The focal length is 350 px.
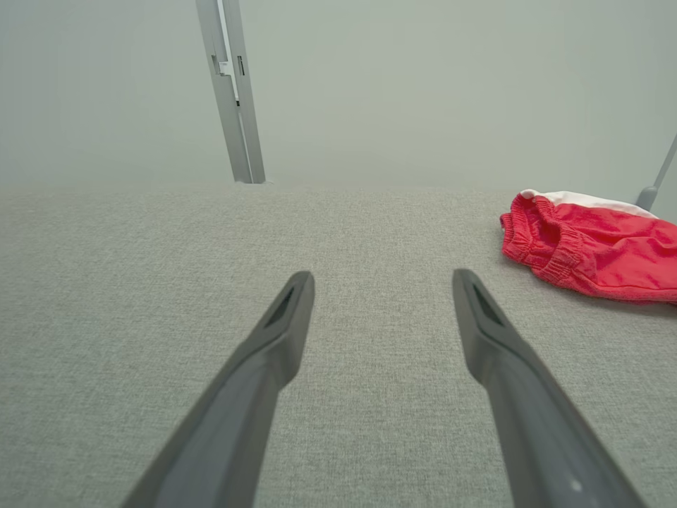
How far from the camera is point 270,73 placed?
2.346 ft

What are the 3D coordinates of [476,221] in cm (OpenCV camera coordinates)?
(15.5, -3.6, 37.9)

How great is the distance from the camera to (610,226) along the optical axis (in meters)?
0.319

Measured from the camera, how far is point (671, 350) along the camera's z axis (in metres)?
0.225

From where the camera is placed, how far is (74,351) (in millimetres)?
243

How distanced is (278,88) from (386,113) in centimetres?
23.2

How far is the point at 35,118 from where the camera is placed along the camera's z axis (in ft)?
2.611

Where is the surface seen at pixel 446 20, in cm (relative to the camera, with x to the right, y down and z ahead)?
(20.5, -44.6, 64.1)

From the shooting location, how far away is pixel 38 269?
0.320 meters

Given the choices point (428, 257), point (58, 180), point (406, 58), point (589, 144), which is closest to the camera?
point (428, 257)

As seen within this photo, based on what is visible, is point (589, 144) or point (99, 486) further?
point (589, 144)

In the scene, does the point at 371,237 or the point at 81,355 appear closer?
the point at 81,355

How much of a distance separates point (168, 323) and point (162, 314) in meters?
0.012

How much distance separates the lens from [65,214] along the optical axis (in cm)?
41.4

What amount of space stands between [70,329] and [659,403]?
1.296 ft

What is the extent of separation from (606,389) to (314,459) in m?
0.183

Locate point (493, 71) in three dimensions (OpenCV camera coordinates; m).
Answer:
(0.316, -0.374, 0.682)

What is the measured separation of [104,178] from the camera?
0.866 m

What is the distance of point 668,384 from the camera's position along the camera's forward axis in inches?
7.96

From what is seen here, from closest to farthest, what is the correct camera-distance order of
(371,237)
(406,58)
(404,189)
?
(371,237) → (404,189) → (406,58)

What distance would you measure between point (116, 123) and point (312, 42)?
46.9cm

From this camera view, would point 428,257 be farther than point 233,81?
No

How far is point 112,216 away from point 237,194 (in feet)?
0.447
